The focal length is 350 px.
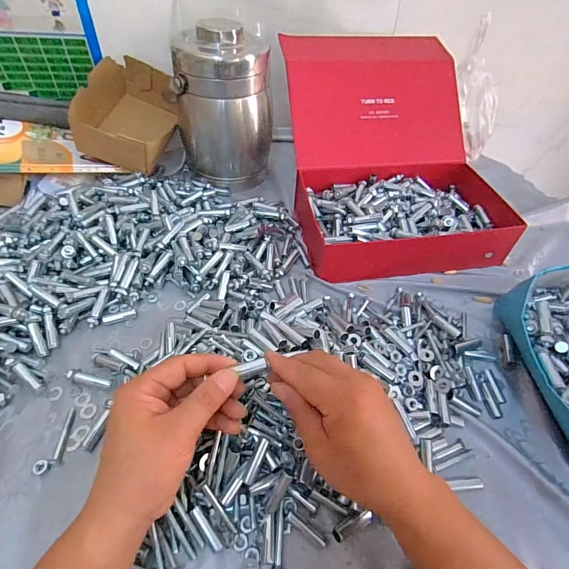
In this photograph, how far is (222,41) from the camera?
1.626ft

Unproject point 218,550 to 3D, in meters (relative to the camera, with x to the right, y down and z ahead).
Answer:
(-0.056, 0.223, 0.293)

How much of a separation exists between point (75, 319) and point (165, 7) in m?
0.573

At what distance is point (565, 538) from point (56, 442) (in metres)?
0.488

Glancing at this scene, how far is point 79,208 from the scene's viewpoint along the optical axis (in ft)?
1.712

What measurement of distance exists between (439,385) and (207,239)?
348mm

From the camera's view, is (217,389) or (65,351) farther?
(65,351)

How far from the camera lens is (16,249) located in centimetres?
46.9

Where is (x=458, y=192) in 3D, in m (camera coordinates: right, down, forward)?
(0.306, -0.162, 0.612)

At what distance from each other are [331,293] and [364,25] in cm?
55.3

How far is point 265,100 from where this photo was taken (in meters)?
0.571

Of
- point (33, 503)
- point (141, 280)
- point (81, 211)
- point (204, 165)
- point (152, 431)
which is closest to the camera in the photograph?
point (152, 431)

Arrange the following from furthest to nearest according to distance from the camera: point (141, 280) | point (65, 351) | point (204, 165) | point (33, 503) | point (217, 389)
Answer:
point (204, 165), point (141, 280), point (65, 351), point (33, 503), point (217, 389)

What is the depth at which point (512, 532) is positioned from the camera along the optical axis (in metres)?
0.324

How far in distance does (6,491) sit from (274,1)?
879 millimetres

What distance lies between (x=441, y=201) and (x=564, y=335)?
271mm

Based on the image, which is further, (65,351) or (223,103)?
(223,103)

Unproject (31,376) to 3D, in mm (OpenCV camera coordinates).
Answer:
(-279, 101, 385)

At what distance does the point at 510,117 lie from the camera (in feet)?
3.054

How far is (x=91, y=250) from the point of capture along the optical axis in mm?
485

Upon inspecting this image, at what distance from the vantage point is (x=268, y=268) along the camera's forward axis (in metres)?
0.502

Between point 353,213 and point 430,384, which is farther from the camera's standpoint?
point 353,213

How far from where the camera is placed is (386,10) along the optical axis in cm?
64.1
